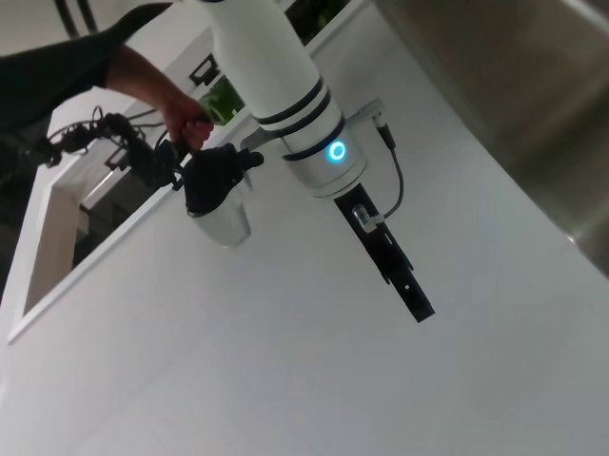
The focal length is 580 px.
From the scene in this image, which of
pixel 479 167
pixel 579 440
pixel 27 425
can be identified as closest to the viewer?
pixel 579 440

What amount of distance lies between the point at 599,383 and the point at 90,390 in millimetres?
677

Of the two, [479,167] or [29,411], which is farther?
[29,411]

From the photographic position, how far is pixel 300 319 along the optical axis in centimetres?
68.5

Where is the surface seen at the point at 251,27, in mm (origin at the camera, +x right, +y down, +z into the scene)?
(-32, -139, 396)

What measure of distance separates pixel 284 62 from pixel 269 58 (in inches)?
0.44

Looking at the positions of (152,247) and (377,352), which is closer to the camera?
(377,352)

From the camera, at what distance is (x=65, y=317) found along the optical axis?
3.322ft

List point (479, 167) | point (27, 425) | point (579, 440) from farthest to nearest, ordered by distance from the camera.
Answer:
point (27, 425)
point (479, 167)
point (579, 440)

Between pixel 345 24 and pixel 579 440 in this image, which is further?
pixel 345 24

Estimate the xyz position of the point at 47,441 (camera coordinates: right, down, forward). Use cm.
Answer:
(-36.6, 30.9, 85.4)

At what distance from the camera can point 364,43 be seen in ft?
2.918

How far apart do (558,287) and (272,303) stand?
335mm

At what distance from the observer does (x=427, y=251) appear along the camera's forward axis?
2.059 feet

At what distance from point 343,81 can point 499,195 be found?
352mm

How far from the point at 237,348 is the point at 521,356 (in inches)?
13.58

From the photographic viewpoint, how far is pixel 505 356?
1.705 feet

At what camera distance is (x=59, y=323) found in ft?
3.331

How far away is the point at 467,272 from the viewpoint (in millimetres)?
587

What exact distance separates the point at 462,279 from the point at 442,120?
22.3 centimetres

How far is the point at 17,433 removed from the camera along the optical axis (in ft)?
2.995

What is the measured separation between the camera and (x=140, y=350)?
0.836 metres

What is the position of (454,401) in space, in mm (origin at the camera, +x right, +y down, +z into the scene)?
(140, 154, 525)
